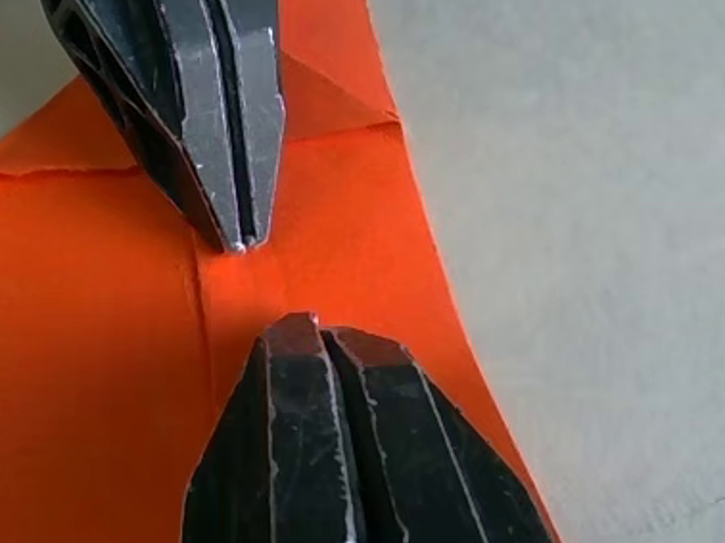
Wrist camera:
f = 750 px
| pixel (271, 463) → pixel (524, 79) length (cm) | 10 |
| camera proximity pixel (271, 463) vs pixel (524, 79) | pixel (271, 463) |
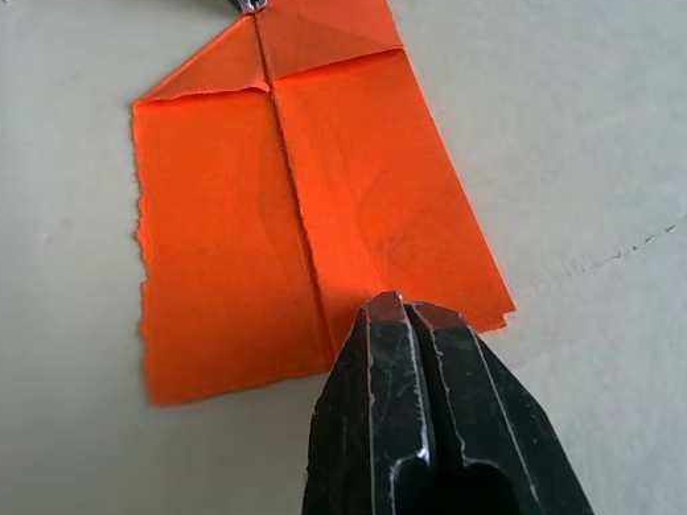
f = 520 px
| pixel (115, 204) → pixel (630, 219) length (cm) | 12 |
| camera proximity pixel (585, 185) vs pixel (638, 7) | pixel (585, 185) |
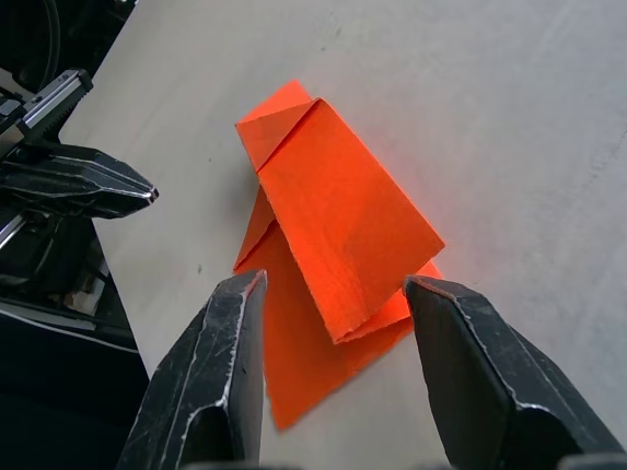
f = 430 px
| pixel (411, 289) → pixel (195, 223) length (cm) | 16 |
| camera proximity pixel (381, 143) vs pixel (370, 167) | pixel (370, 167) |
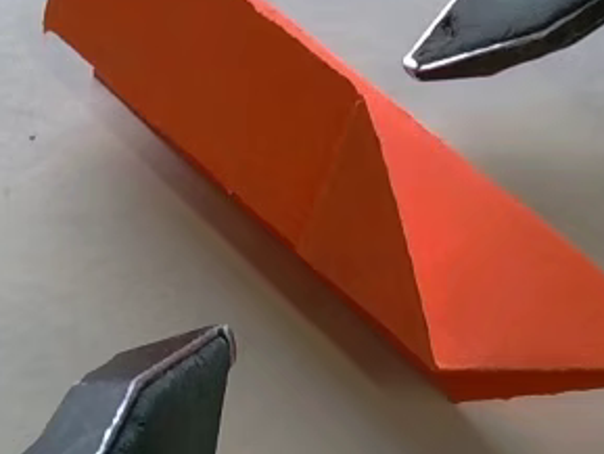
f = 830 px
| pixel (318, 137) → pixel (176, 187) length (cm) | 4 |
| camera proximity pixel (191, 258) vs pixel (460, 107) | pixel (191, 258) |
